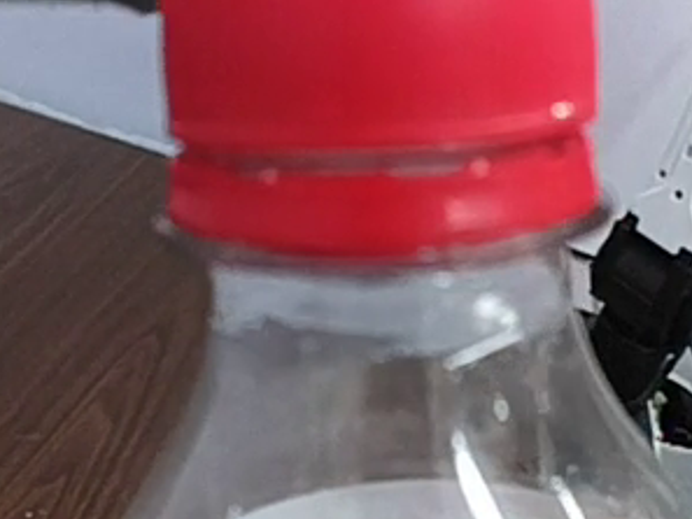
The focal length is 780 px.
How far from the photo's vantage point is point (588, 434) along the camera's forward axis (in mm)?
63

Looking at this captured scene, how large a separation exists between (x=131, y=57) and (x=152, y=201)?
0.624 ft

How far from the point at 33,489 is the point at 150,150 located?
435mm

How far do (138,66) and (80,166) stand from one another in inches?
5.52

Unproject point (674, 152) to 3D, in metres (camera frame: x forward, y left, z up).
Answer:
(0.463, -0.207, 0.068)

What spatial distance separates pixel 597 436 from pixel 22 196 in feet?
2.084

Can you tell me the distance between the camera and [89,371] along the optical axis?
476 millimetres

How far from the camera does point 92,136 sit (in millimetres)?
744

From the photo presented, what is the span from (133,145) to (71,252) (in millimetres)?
207

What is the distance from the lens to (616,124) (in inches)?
27.55

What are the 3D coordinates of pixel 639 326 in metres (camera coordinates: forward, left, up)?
(0.505, -0.199, -0.046)

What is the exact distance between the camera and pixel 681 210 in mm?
464

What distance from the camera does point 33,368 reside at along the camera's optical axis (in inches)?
18.24

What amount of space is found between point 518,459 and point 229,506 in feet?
0.076

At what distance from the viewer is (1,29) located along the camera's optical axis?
0.788 m

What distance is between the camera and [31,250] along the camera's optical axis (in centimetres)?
56.6

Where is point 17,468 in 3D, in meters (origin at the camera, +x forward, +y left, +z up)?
(0.397, 0.182, -0.114)

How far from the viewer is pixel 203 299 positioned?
57.0 centimetres
